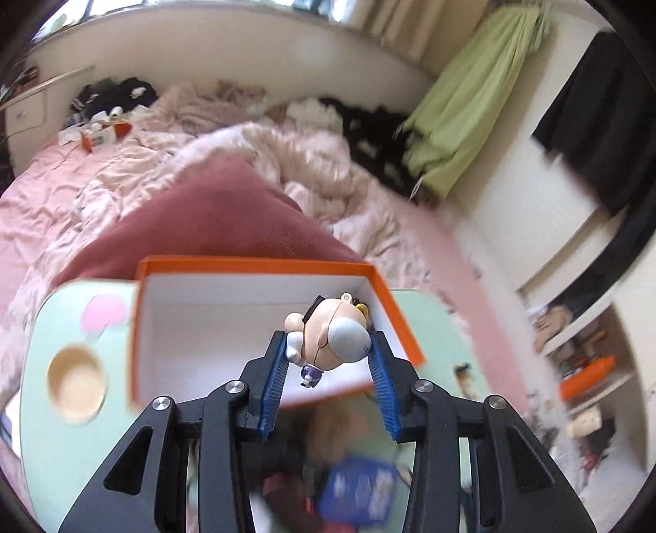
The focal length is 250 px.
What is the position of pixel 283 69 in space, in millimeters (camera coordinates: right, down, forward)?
(-192, -889, 821)

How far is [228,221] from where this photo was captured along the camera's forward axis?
11.49 inches

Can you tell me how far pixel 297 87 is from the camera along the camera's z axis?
910 millimetres

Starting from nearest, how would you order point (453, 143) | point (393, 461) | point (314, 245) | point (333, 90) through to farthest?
point (393, 461) < point (314, 245) < point (453, 143) < point (333, 90)

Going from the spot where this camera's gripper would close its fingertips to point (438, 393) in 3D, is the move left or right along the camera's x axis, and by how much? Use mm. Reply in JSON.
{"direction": "right", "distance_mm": 35}

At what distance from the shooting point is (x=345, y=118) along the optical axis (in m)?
1.034

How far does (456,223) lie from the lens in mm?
920

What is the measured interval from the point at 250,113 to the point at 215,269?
93.8 centimetres

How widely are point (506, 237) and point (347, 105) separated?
925 mm

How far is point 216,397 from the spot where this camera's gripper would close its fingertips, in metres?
0.074

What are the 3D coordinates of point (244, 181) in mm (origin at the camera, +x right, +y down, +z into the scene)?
(-125, -138, 349)

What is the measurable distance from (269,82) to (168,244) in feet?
3.297

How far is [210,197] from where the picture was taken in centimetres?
30.4

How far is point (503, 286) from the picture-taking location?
0.727 meters

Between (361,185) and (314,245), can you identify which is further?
(361,185)

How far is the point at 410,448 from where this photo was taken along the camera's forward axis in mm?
214

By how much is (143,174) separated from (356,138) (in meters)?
0.914

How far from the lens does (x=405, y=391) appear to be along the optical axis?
2.87 inches

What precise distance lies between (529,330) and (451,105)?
0.870 meters

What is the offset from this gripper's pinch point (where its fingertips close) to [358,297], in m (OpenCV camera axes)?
(0.038, -0.005, 0.180)

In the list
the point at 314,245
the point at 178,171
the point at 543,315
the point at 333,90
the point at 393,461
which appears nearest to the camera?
the point at 393,461

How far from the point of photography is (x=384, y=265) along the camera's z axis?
62.1 cm

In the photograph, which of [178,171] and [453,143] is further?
[453,143]

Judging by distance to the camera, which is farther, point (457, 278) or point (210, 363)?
point (457, 278)

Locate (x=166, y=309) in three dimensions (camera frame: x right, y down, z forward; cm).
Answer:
(-16.6, 3.7, 22.1)

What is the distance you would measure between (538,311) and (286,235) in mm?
801

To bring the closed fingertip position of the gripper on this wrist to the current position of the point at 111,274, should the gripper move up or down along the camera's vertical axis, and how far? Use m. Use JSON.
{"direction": "up", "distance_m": 0.033}
